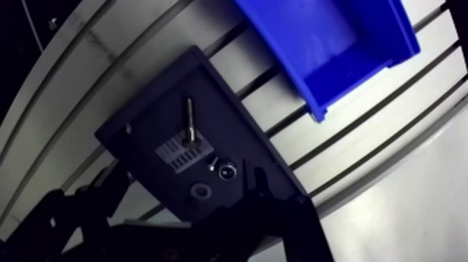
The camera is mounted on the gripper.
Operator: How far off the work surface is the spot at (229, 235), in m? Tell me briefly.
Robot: It's 0.172 m up.
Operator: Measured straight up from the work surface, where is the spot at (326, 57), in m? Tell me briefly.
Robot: Its height is 0.000 m.
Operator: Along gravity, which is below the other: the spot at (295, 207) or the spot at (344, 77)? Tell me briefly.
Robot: The spot at (344, 77) is lower.
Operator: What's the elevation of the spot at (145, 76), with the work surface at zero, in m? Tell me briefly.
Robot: It's 0.000 m up.
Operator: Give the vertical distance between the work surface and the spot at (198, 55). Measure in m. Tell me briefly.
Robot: It's 0.029 m up.
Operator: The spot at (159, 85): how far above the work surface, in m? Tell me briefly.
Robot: It's 0.029 m up.
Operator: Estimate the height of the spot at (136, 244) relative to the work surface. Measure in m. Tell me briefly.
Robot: Its height is 0.179 m.
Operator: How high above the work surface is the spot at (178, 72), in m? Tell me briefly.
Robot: Its height is 0.029 m.
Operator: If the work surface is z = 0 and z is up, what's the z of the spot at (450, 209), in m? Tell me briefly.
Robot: Its height is 0.016 m.
